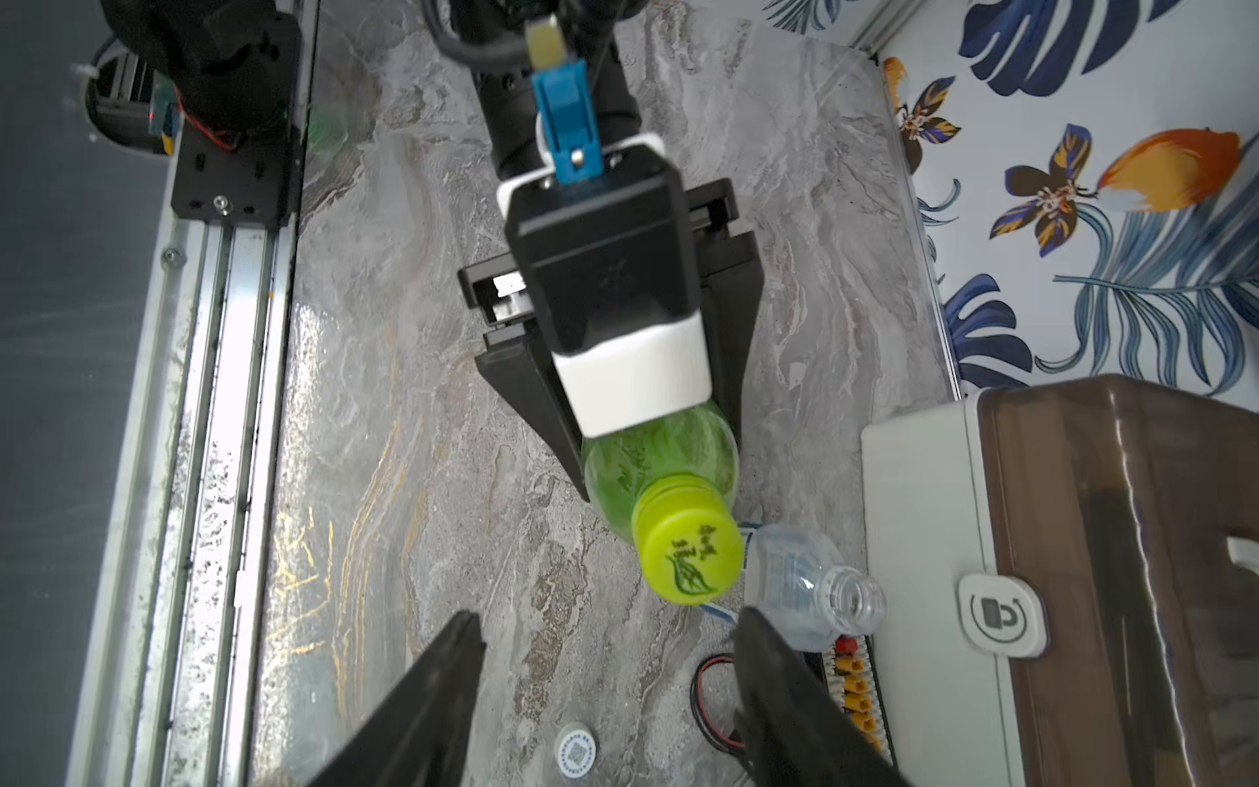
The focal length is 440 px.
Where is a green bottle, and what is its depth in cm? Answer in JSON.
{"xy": [684, 493], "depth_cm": 13.3}
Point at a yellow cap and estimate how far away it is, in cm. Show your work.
Pixel: (688, 539)
Edge pixels: (640, 559), (732, 518)
Apparent size = sqrt((732 - 640)^2 + (559 - 518)^2) = 101 px
Physical size ≈ 2.9 cm
Depth = focal length * physical size / apparent size = 440 * 2.9 / 101 = 12.6 cm
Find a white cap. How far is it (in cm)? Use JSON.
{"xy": [574, 744], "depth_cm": 33.5}
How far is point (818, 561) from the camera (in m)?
0.25
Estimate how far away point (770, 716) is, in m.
0.08
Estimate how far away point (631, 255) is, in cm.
9.2
